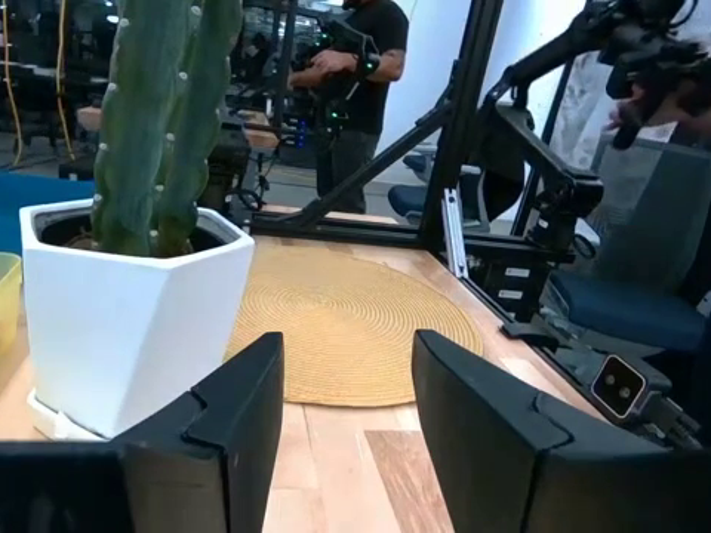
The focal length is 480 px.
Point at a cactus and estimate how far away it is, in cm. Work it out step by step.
Location: (175, 37)
Edge pixels: (102, 114), (218, 134)
Size in the image = √((218 - 102)² + (134 - 114)²) = 118 px
Actual size ≈ 6.2 cm
Distance from the camera = focal length · actual size / size in the image = 480 · 6.2 / 118 = 25.2 cm
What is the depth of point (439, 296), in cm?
64.4
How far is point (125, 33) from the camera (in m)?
0.240
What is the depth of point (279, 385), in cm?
9.4
